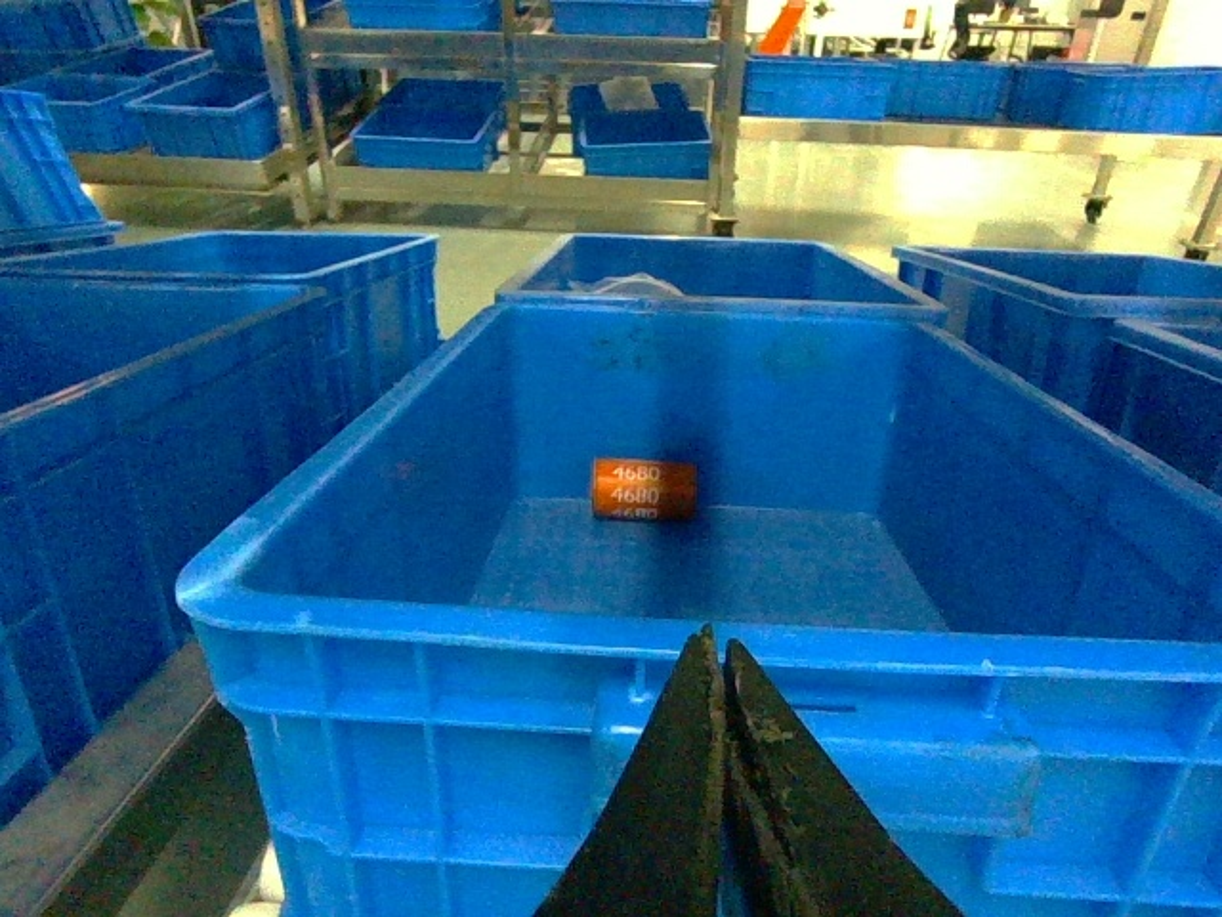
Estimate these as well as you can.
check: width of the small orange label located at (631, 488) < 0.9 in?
no
